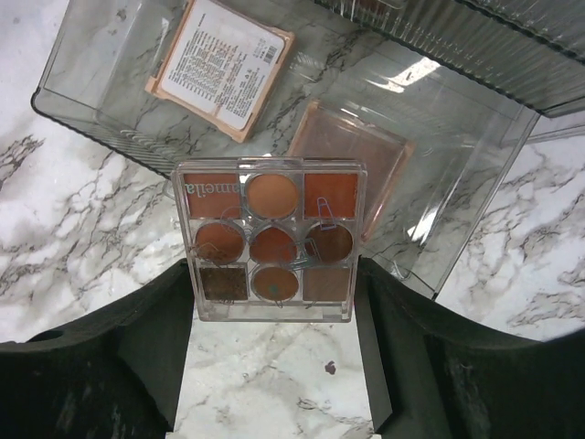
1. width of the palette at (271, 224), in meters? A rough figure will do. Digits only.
0.07
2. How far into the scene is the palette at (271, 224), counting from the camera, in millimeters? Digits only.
133
